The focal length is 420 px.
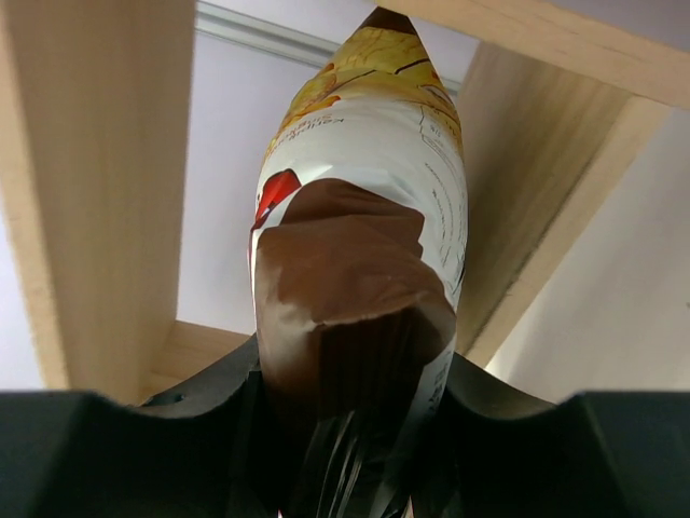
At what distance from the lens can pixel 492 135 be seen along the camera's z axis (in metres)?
0.24

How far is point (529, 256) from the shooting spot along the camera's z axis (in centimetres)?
17.9

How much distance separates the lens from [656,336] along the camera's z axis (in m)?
0.35

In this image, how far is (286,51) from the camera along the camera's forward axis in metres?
0.54

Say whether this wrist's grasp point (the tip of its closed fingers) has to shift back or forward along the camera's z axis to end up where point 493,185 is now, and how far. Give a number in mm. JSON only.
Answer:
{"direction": "forward", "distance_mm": 77}

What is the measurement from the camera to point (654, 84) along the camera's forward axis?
135mm

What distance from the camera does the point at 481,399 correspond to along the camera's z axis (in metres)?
0.07

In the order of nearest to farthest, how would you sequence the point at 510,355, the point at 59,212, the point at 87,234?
1. the point at 59,212
2. the point at 87,234
3. the point at 510,355

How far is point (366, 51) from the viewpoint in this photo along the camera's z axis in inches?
6.95

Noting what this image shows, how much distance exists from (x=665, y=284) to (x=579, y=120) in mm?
271

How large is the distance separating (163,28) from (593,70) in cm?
23.3

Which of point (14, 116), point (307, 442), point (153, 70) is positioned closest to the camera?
point (307, 442)

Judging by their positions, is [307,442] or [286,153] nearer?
[307,442]

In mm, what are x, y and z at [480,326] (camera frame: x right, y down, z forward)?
(63, 30, 204)

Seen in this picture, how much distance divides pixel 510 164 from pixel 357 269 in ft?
0.54

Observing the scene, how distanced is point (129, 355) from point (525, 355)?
0.44 meters

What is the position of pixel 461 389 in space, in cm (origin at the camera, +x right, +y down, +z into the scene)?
(2.1, 2.3, 7.9)

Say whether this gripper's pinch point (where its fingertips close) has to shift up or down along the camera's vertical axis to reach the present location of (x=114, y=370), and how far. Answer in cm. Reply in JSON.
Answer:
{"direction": "down", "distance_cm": 6.0}

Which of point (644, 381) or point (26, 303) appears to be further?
point (644, 381)

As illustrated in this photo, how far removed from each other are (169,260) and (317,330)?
36.2cm

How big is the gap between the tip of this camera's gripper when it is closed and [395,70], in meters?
0.10

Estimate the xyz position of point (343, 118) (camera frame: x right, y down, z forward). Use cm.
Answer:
(-0.2, -4.3, 12.6)

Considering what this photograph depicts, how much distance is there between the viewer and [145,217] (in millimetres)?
295

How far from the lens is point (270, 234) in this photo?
8.9cm

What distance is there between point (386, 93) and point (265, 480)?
120mm

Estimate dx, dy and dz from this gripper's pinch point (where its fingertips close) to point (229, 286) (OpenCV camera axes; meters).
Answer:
(-0.169, 0.013, 0.450)

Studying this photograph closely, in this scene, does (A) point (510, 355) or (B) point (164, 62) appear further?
(A) point (510, 355)
